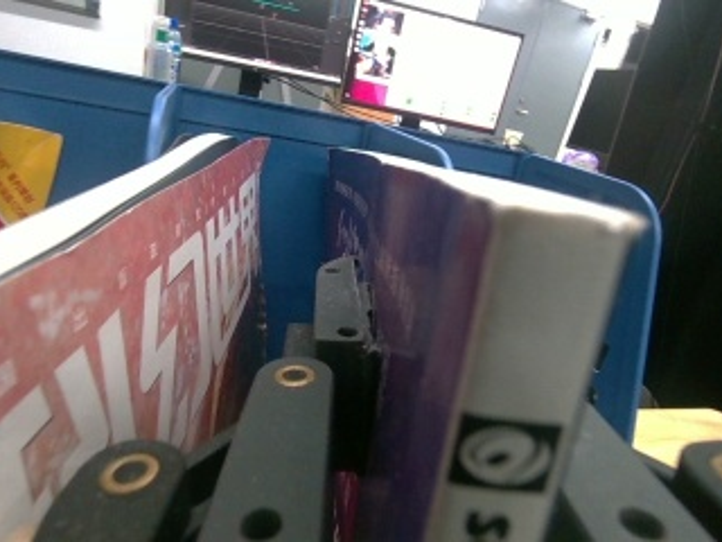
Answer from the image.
Checking: how far is the spot at pixel (107, 91) from my camera right now? Tell me briefly.
That's 7.0 in.
From where this photo was taken, how far away is the spot at pixel (32, 156)? Tell me briefly.
6.8 in from the camera.
How far does the camera sit from the spot at pixel (603, 21)? Tell me briefly.
167.1 in.
